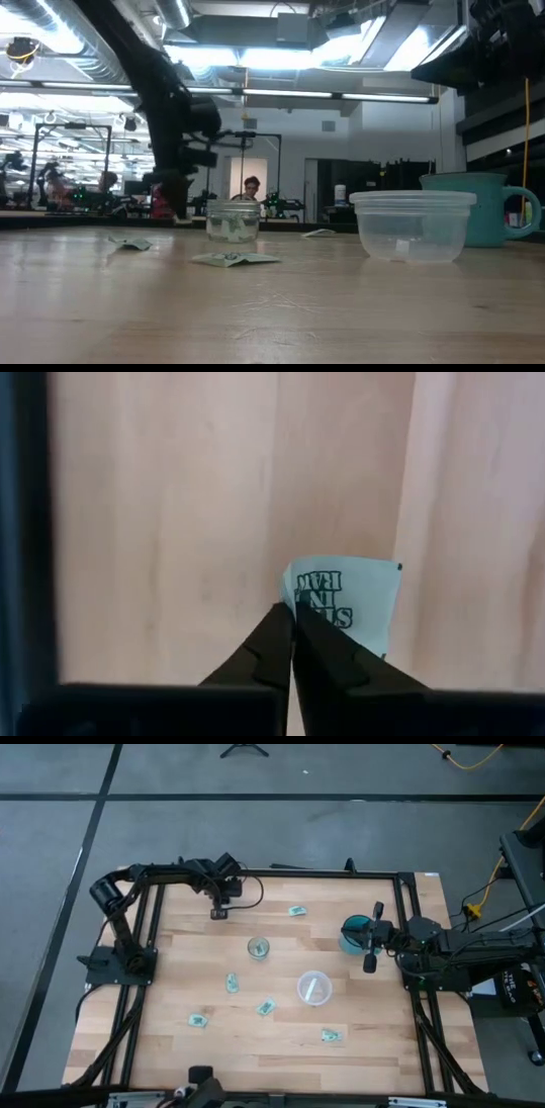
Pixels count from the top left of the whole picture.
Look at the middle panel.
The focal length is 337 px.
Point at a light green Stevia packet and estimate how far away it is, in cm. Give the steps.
Pixel: (344, 602)
Opposite edges: (281, 588), (393, 610)
Span in pixels = √((393 - 281)² + (610 - 588)²) = 114 px
Physical span ≈ 3.7 cm
Distance = focal length × physical span / span in pixels = 337 × 3.7 / 114 = 10.9 cm
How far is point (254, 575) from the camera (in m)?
0.135
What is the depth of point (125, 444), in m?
0.140
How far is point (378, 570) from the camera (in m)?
0.112
